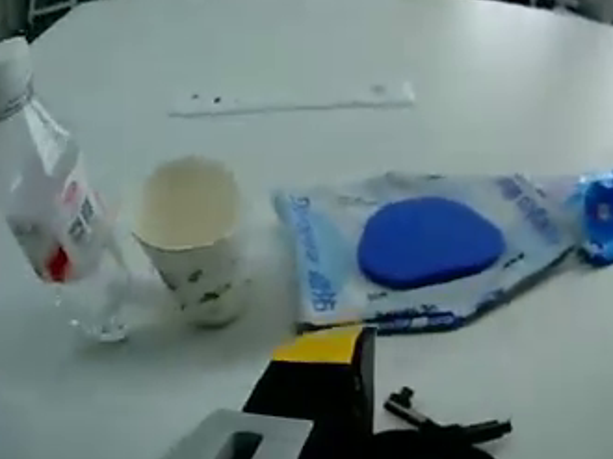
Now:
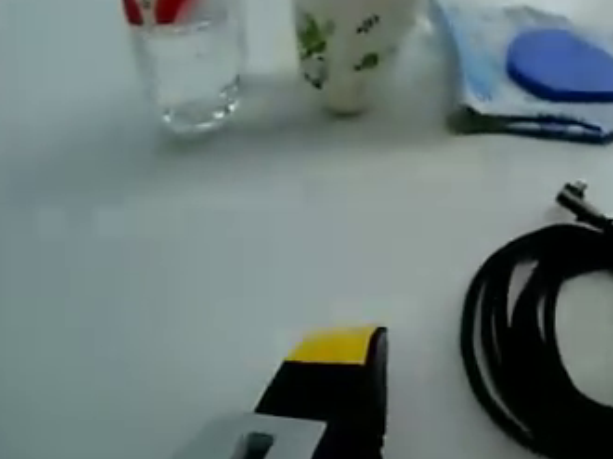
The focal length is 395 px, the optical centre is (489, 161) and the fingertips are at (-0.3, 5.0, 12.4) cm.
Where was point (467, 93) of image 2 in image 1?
[306, 306]
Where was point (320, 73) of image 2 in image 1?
[181, 301]
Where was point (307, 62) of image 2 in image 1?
[170, 292]
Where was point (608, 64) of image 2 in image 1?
[473, 225]
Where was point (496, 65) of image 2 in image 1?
[347, 258]
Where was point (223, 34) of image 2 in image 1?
[98, 276]
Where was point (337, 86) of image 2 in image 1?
[194, 311]
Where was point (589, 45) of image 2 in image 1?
[455, 206]
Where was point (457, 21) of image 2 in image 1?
[307, 215]
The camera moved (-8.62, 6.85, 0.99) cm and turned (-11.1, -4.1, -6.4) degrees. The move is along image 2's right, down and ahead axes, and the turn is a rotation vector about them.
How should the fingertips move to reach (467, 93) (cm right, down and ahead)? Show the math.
Same point in image 1: (306, 306)
Lens distortion: too large to triangulate
Depth by eye ≈ 20.8 cm
Right of the camera = (x - centre x) * depth / focal length = (467 - 489) * 20.8 / 395 = -1.2 cm
Down from the camera = (y - centre y) * depth / focal length = (93 - 161) * 20.8 / 395 = -3.6 cm
From the fingertips = (right, down, depth) - fingertips = (-1.2, -3.6, 20.8) - (-0.3, 5.0, 12.4) = (-0.9, -8.6, 8.4) cm
Would closing now pinch that exact spot? no
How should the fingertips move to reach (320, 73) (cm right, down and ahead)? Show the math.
Same point in image 1: (181, 301)
Lens distortion: too large to triangulate
Depth by eye ≈ 17.4 cm
Right of the camera ≈ -8.1 cm
Down from the camera ≈ -4.2 cm
From the fingertips = (right, down, depth) - fingertips = (-8.1, -4.2, 17.4) - (-0.3, 5.0, 12.4) = (-7.8, -9.2, 5.0) cm
Would closing now pinch that exact spot? no
